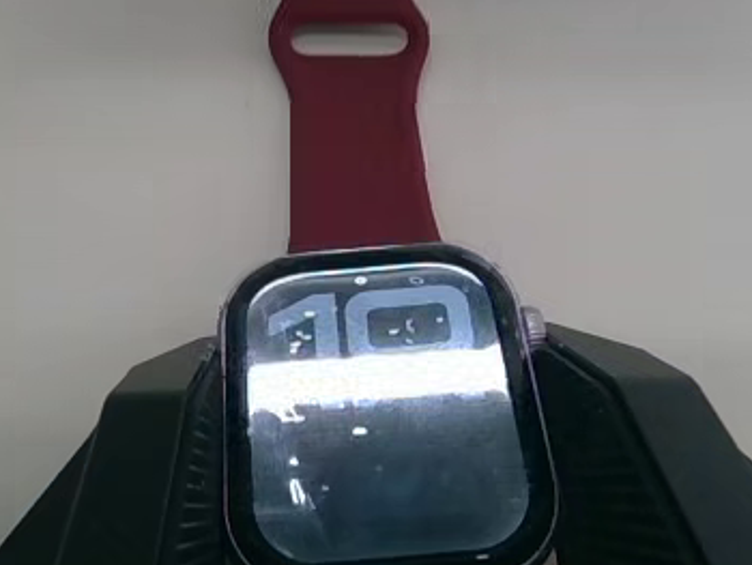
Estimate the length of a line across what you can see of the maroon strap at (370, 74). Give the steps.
True span ~ 2.3 cm
Opposite edges: (285, 81), (420, 70)
Span in the image = sqrt((420 - 285)**2 + (81 - 70)**2) = 135 px
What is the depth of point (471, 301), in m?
0.094
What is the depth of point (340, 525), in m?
0.083
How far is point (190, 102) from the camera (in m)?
0.138
